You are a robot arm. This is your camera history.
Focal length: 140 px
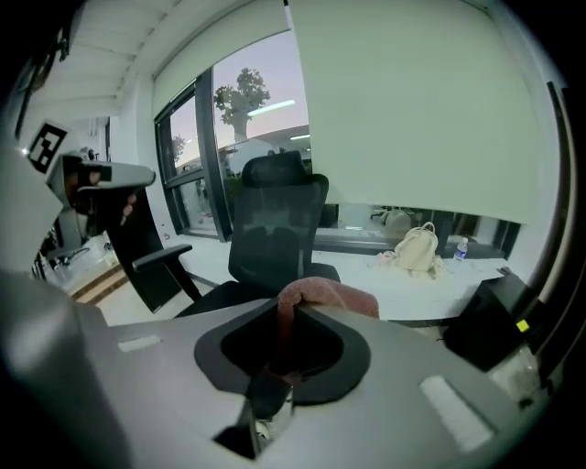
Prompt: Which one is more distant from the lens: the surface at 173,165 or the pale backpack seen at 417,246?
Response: surface at 173,165

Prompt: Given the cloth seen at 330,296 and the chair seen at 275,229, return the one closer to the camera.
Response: cloth

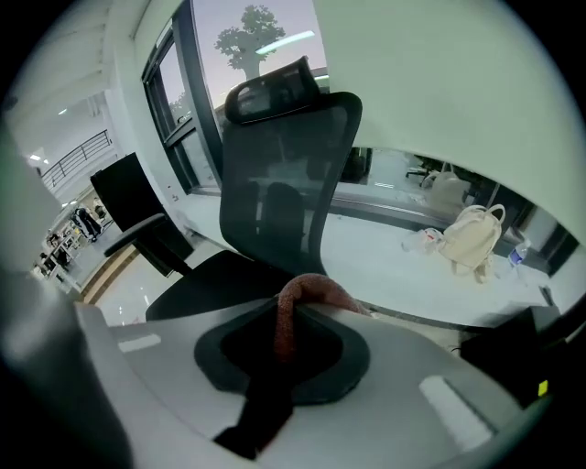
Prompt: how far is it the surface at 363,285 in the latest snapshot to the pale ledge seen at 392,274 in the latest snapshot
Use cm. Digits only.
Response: 13.9

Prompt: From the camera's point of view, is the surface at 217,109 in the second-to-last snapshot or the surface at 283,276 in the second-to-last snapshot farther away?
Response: surface at 217,109 in the second-to-last snapshot

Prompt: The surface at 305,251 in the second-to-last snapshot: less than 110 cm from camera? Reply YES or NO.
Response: YES

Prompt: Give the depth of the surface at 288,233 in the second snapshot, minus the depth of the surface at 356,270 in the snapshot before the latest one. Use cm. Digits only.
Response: -32.3

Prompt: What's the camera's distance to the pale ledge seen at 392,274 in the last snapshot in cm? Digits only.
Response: 43.5

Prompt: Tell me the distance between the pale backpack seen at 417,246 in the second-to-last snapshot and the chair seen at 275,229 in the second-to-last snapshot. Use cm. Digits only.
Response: 77.3

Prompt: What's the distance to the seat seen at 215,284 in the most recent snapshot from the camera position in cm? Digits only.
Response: 44.2

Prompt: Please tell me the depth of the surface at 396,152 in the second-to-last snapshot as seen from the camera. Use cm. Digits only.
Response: 51.3

